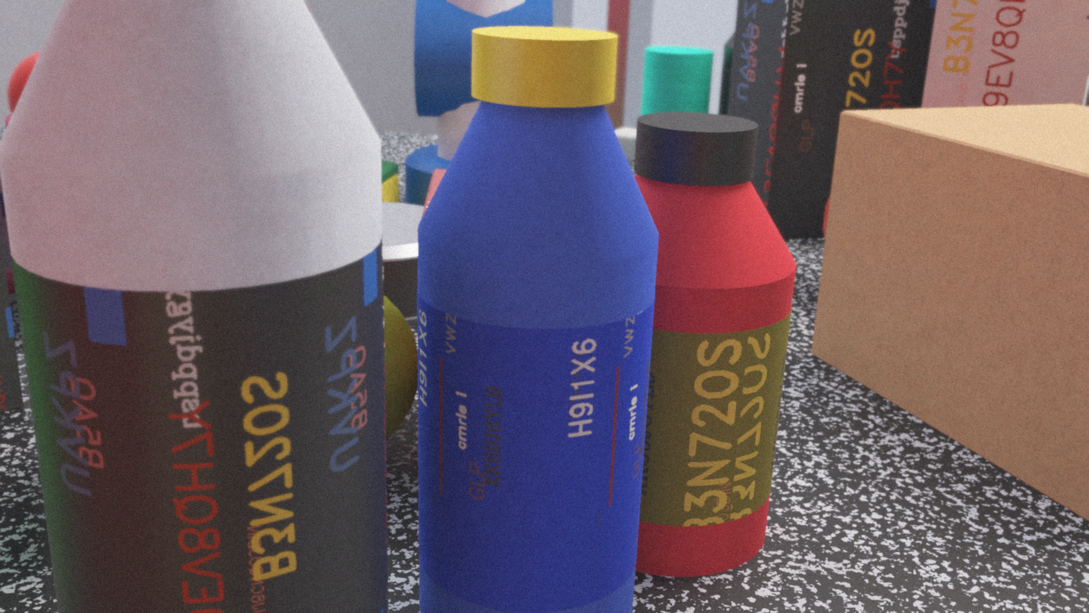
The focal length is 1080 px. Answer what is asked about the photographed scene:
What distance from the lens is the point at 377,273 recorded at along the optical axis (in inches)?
7.55

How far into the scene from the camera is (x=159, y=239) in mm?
161

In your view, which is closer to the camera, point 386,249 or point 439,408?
point 439,408

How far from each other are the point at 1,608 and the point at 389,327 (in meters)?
0.122

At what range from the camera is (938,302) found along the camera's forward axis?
0.363 m

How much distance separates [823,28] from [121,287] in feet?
1.559

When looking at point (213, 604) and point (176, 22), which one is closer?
point (176, 22)

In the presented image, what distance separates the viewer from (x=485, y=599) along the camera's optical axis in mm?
239

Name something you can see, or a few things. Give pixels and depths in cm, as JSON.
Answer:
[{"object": "bottle", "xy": [534, 339], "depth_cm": 21.7}]

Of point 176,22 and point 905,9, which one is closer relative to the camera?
point 176,22

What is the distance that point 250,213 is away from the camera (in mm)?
163

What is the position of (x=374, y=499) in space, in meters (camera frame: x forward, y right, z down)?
(0.202, -0.032, 0.036)

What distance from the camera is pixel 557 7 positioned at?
17.397 ft

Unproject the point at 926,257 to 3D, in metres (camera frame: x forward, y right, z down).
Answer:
(0.366, 0.130, -0.017)

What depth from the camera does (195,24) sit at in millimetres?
162

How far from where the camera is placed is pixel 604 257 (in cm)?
21.5

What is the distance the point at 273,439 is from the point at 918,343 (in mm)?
263
